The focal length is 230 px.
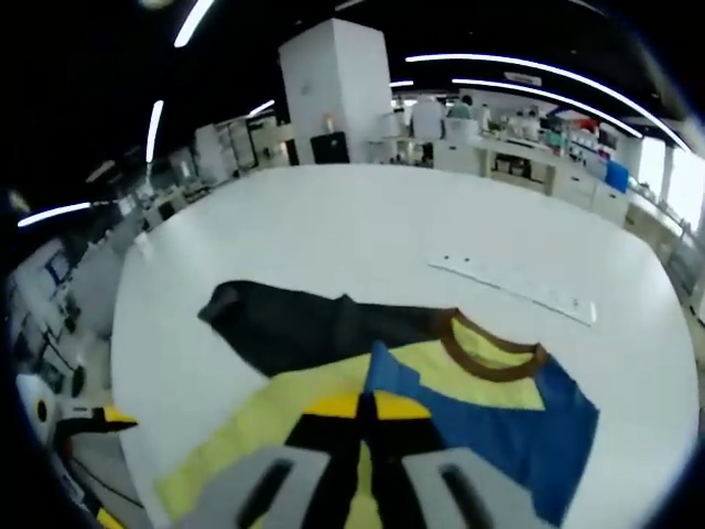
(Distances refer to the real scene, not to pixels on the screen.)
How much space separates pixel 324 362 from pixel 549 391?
9.83 inches

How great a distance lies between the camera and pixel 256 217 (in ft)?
2.099

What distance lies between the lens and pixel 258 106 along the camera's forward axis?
3.589m

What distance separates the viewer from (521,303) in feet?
0.865

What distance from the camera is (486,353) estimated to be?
219 millimetres

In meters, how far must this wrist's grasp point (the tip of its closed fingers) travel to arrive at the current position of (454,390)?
0.113

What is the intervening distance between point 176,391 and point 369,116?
3037mm

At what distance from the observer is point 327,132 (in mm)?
2288

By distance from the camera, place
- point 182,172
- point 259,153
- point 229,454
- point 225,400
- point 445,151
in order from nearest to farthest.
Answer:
1. point 229,454
2. point 225,400
3. point 445,151
4. point 182,172
5. point 259,153

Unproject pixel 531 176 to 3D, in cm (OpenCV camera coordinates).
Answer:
(297.4, -187.9, 295.8)

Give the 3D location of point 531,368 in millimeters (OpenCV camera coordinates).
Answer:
(181, 91, 188)

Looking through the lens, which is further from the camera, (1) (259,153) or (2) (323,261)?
(1) (259,153)

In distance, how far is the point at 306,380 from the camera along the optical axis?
0.222 m

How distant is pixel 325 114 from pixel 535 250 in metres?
2.771

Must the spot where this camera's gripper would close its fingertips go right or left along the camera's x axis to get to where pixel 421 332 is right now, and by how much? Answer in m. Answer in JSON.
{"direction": "right", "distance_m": 0.056}

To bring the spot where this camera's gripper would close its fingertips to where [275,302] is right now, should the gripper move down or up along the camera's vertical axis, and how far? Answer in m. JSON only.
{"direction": "up", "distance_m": 0.028}

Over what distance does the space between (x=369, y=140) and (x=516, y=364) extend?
104.97 inches

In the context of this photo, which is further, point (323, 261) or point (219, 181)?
point (219, 181)

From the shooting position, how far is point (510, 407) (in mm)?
167

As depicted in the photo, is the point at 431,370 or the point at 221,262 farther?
the point at 221,262

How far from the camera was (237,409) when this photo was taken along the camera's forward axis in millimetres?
202

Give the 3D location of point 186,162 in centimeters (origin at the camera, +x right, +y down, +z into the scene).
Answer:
(-384.3, -265.8, 347.7)

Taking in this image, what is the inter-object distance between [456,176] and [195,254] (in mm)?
875

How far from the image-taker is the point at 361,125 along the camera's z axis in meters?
2.257

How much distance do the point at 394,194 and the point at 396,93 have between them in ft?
17.928

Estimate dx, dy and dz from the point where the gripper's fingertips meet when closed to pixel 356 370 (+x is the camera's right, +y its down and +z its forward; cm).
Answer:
(-1.7, 3.4, 10.0)

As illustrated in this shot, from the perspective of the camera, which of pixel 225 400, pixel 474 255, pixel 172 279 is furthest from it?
pixel 172 279
